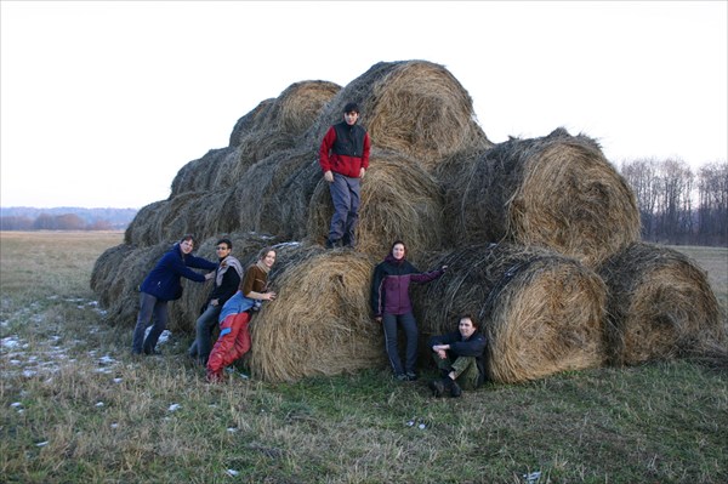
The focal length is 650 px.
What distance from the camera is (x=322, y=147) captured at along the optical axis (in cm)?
800

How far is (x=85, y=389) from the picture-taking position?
21.0 ft

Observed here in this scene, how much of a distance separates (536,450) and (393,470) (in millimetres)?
1220

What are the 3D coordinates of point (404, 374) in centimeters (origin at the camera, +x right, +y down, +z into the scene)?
(47, 153, 754)

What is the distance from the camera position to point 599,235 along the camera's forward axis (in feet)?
27.5

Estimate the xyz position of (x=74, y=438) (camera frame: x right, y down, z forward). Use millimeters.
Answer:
(-2220, 1508, 4984)

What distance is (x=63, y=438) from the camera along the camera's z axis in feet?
16.1

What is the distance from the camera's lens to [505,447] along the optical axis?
5113 millimetres

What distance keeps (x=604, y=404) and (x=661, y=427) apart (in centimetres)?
73

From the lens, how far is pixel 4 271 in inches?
836

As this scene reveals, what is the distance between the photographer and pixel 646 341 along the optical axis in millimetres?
8164

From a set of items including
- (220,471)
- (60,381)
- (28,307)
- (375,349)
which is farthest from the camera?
(28,307)

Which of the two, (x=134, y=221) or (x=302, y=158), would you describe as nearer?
(x=302, y=158)

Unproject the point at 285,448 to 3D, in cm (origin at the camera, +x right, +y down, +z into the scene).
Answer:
(-60, 159, 500)

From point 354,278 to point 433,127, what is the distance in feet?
10.8

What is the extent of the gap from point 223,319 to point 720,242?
187 feet

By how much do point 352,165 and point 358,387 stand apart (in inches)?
104

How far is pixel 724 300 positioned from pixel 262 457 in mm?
11706

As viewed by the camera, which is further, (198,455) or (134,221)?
(134,221)

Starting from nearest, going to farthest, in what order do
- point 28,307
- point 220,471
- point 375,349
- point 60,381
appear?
1. point 220,471
2. point 60,381
3. point 375,349
4. point 28,307

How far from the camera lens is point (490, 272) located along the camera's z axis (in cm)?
742

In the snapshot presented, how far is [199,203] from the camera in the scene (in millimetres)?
11820

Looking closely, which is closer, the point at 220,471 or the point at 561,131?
the point at 220,471
